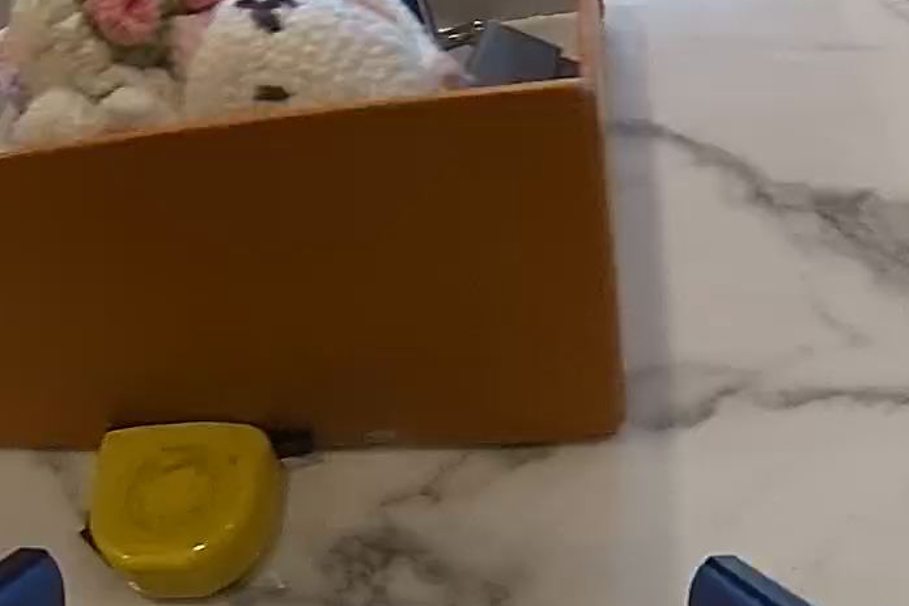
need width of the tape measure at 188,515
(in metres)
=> 0.056 metres
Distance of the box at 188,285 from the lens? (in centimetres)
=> 23.5 centimetres
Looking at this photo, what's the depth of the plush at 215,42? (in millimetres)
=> 210 millimetres
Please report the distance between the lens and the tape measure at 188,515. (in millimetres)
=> 255 millimetres
